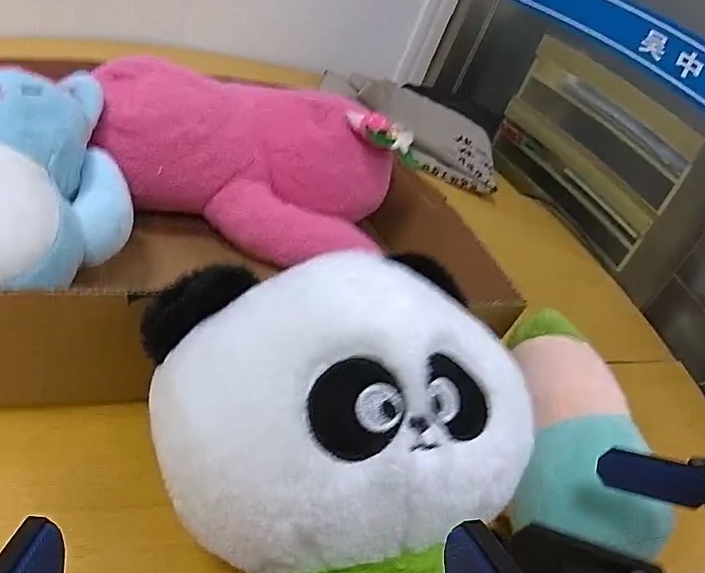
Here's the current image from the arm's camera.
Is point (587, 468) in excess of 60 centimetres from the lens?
no
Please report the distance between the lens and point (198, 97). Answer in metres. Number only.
0.363
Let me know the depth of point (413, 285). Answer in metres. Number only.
0.209
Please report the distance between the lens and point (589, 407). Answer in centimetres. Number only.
28.2
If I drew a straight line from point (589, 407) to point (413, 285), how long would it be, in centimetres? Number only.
15.4
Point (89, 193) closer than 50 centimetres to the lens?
yes
